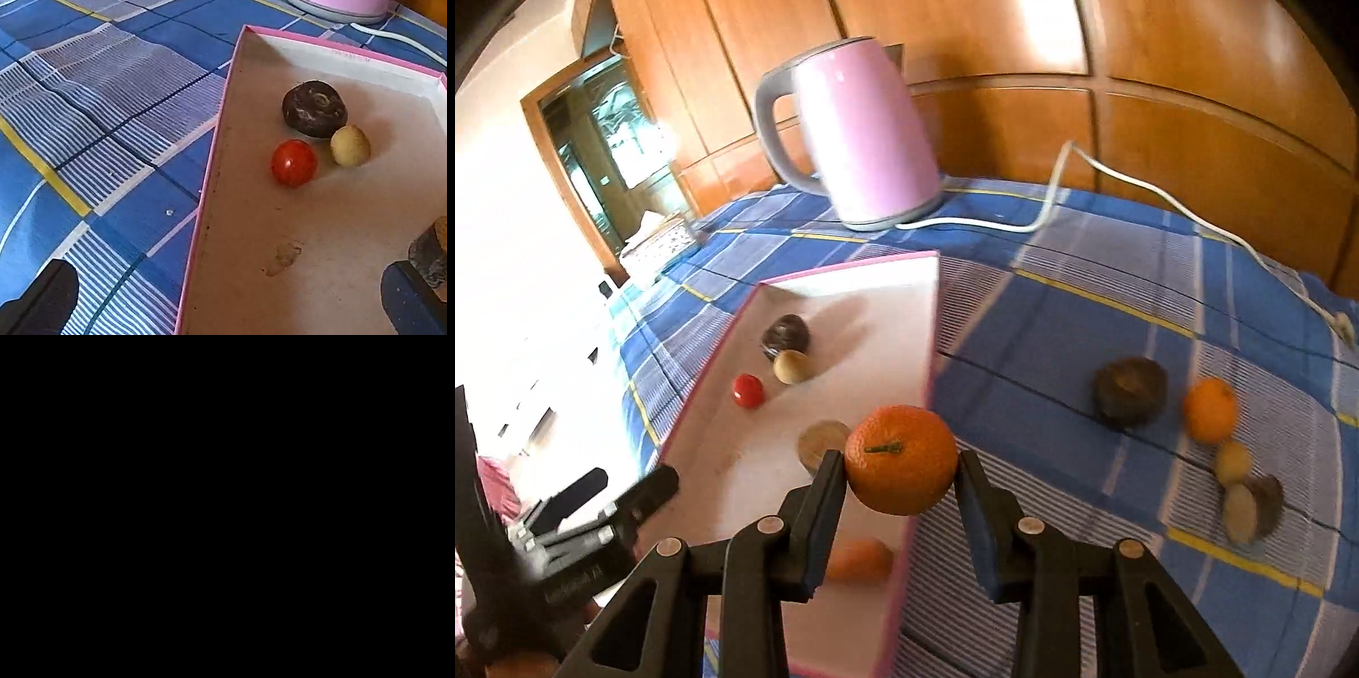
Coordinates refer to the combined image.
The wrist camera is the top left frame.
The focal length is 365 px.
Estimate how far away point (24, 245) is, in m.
0.174
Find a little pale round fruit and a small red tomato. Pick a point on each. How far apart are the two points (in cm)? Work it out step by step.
Little pale round fruit: at (350, 145), depth ≈ 20.9 cm
Small red tomato: at (293, 163), depth ≈ 19.7 cm
Difference across the image ≈ 3.8 cm
Depth difference = 20.9 - 19.7 = 1.2 cm
Total distance = √(difference across the image² + depth difference²) = √(3.8² + 1.2²) = 4.0 cm
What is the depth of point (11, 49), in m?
0.283
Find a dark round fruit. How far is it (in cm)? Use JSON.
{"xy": [314, 108], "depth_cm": 22.7}
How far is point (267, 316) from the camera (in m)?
0.154
